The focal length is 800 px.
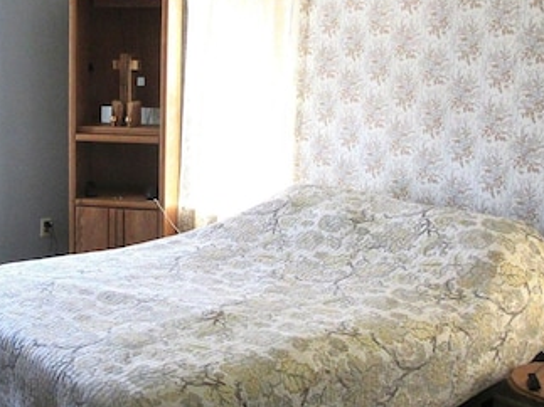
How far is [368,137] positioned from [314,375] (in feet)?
5.92

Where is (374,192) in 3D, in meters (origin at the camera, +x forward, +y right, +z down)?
(3.92, 0.49, -0.05)

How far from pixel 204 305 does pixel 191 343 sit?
398mm

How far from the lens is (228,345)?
8.11 ft

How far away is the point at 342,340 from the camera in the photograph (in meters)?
2.62

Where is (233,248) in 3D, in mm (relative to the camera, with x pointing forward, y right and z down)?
(3666, -178, 202)

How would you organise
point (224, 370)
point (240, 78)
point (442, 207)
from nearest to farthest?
point (224, 370)
point (442, 207)
point (240, 78)

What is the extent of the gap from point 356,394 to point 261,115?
2.20 m

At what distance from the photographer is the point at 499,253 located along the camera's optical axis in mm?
3195

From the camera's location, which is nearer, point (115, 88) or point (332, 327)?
point (332, 327)

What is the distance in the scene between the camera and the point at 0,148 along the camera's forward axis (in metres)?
4.68

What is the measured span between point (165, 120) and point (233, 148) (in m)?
0.43

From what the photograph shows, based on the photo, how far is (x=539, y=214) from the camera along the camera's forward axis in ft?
11.4

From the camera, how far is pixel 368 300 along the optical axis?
3001 mm

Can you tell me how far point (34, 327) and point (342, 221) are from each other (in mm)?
1550

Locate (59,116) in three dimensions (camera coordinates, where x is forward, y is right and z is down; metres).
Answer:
(4.91, -1.32, -0.54)

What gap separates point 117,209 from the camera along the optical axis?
4.61 meters

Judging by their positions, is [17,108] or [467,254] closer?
[467,254]

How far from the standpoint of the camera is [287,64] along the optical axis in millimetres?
4282

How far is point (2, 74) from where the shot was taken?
4.61 m

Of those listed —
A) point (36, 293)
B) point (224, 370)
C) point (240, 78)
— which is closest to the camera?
point (224, 370)

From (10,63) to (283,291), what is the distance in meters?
2.50
